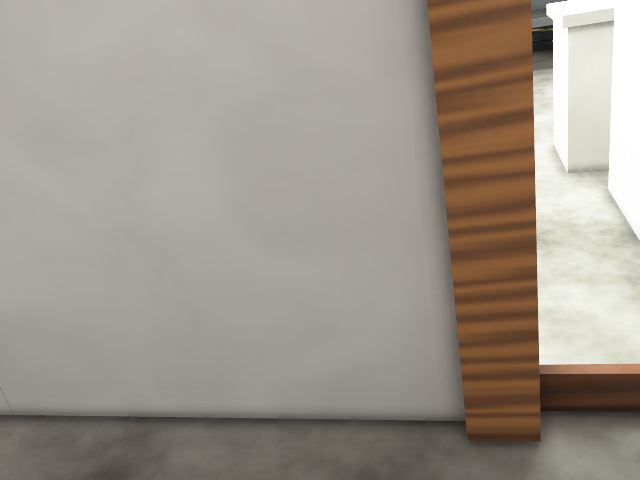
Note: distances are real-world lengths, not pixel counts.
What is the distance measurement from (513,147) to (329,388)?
0.605m

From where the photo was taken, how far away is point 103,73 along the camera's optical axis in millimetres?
963

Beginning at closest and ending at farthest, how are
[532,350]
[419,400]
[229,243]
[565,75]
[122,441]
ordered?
[532,350], [229,243], [419,400], [122,441], [565,75]

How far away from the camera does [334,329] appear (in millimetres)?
1102

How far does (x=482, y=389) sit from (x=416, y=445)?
0.584ft

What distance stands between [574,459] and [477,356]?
24.9cm

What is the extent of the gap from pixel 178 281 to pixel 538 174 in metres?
1.563

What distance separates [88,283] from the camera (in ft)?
3.858

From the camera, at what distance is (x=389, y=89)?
87.9 cm

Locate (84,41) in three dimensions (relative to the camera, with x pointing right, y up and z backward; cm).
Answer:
(-38.2, 32.2, -94.5)

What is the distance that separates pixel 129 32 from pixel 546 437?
1.006 metres

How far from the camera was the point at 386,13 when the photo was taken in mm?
832

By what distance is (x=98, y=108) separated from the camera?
99.4 cm

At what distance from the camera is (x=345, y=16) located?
84.5 cm

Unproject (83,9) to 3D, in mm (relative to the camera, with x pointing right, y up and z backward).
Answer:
(-374, 364, -921)

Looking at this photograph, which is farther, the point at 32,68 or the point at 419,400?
the point at 419,400

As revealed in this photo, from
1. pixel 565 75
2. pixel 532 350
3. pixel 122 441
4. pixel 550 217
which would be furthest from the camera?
pixel 565 75

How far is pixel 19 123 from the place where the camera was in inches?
40.93

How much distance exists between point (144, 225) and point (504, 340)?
0.674 metres

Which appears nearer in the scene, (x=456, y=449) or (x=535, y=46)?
(x=456, y=449)

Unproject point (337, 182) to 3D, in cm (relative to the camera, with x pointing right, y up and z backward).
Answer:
(2.9, 9.5, -96.5)

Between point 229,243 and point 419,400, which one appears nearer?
point 229,243

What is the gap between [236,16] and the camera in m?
0.877
